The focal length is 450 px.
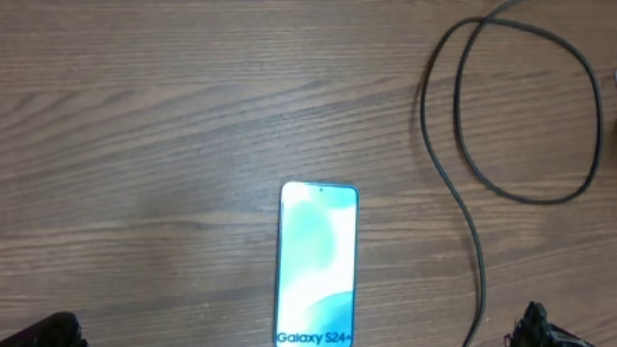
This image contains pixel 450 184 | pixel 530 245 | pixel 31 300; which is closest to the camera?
pixel 31 300

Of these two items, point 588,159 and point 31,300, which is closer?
point 31,300

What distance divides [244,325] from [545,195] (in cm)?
35.2

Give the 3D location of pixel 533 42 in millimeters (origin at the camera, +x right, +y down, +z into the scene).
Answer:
(256, -150, 512)

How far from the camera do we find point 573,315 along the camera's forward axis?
49.0 cm

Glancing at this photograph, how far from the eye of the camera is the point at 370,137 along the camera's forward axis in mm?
458

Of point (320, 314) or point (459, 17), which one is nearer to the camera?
point (320, 314)

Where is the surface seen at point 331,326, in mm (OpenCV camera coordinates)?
(22, 146, 424)

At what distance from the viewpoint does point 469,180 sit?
0.48m

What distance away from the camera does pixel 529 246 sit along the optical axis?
1.593 ft

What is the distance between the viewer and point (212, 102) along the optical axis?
0.43m

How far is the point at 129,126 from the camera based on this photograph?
41.0 cm

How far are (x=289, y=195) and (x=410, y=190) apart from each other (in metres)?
0.13

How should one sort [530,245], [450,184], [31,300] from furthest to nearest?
[530,245] > [450,184] > [31,300]

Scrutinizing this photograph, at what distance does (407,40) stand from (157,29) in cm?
25.3

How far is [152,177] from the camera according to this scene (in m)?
0.41

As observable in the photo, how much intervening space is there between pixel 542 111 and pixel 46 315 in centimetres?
54.0

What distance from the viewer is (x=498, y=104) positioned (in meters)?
0.49

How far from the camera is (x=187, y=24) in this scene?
1.412ft

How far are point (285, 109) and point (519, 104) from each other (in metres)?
0.26

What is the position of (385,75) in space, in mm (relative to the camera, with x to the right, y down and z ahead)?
(80, -102, 469)

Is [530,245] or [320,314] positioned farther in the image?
[530,245]

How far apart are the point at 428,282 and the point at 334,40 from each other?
265 millimetres
